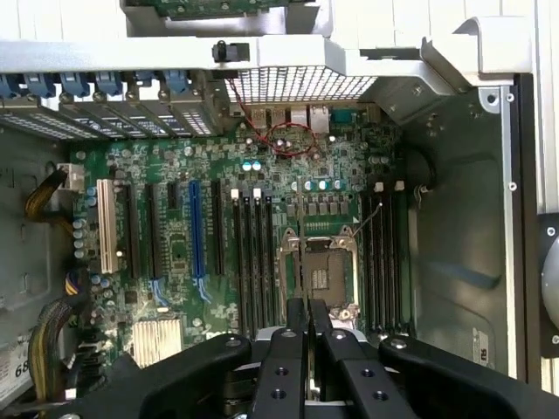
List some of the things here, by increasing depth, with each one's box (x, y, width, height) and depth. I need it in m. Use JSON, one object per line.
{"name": "black cable bundle", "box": [28, 293, 59, 109], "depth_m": 0.247}
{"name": "black cable bundle", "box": [24, 169, 48, 66], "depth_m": 0.255}
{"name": "white expansion slot", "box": [97, 180, 22, 94], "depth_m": 0.312}
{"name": "black RAM slot", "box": [123, 185, 18, 94], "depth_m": 0.320}
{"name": "black RAM slot", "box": [167, 182, 13, 28], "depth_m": 0.322}
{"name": "blue expansion slot", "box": [189, 181, 16, 98], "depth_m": 0.322}
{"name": "black RAM slot", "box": [145, 184, 18, 94], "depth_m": 0.323}
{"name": "black RAM slot", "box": [211, 180, 13, 95], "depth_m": 0.327}
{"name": "silver heatsink", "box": [132, 319, 51, 48], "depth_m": 0.328}
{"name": "black RAM slot", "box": [265, 196, 13, 129], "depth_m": 0.333}
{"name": "green circuit board", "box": [71, 110, 328, 253], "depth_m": 0.333}
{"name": "black RAM slot", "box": [243, 196, 18, 143], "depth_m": 0.335}
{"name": "black RAM slot", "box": [233, 199, 16, 137], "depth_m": 0.335}
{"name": "black RAM slot", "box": [254, 198, 18, 129], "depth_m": 0.335}
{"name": "black RAM slot", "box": [383, 193, 14, 140], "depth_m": 0.341}
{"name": "black RAM slot", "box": [370, 208, 16, 123], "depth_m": 0.342}
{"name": "black RAM slot", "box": [361, 192, 15, 139], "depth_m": 0.342}
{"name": "black RAM slot", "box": [391, 195, 12, 134], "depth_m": 0.342}

